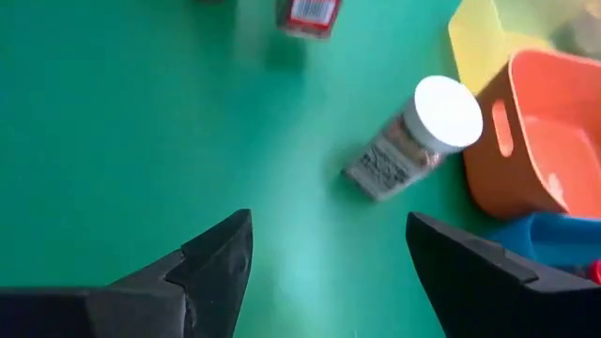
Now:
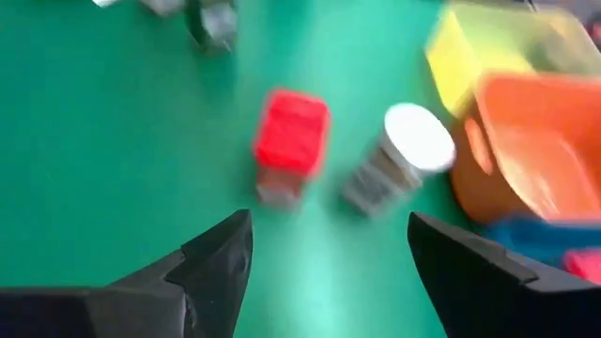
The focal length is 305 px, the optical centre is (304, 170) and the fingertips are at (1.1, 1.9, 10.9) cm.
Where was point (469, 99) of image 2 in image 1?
[497, 76]
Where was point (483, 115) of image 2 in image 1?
[514, 94]
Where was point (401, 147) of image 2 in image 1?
[427, 123]
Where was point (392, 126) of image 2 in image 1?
[421, 99]
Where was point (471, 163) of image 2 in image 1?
[492, 149]
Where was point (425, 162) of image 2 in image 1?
[455, 140]
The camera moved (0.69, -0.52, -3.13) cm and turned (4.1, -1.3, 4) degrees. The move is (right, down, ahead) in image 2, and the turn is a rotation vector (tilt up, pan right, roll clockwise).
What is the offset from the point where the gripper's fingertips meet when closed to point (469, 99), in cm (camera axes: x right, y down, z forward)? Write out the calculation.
Match in image 1: (497, 76)
Lens distortion: small
Without the rotation = (497, 76) rotated by (-4.1, 1.3, -4) degrees = (496, 85)
Parallax in x = 496 − 469 = 27 px
Pixels from centre = 496 − 304 = 192 px
Depth = (focal length × move right − pixels from centre × move ahead) ÷ parallax = (305 × 0.69 − 192 × (-3.13)) ÷ 27 = (210.45 − (-600.96)) ÷ 27 = 811.41 ÷ 27 = 30.1 cm
Right of the camera ≈ 16.5 cm
Down from the camera ≈ -7.0 cm
From the fingertips = (right, down, depth) − fingertips = (16.5, -7.0, 30.1) − (1.1, 1.9, 10.9) = (15.4, -8.9, 19.2) cm
Between the fingers? no
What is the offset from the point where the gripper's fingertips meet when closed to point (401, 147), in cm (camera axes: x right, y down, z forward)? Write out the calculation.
Match in image 1: (427, 123)
Lens distortion: small
Without the rotation = (427, 123) rotated by (-4.1, 1.3, -4) degrees = (431, 136)
Parallax in x = 431 − 401 = 30 px
Pixels from centre = 431 − 304 = 127 px
Depth = (focal length × move right − pixels from centre × move ahead) ÷ parallax = (305 × 0.69 − 127 × (-3.13)) ÷ 30 = (210.45 − (-397.51)) ÷ 30 = 607.96 ÷ 30 = 20.3 cm
Right of the camera = (x − centre x) × depth ÷ focal length = (401 − 304) × 20.3 ÷ 305 = 6.5 cm
Down from the camera = (y − centre y) × depth ÷ focal length = (147 − 170) × 20.3 ÷ 305 = -1.5 cm
From the fingertips = (right, down, depth) − fingertips = (6.5, -1.5, 20.3) − (1.1, 1.9, 10.9) = (5.4, -3.4, 9.4) cm
Between the fingers? no
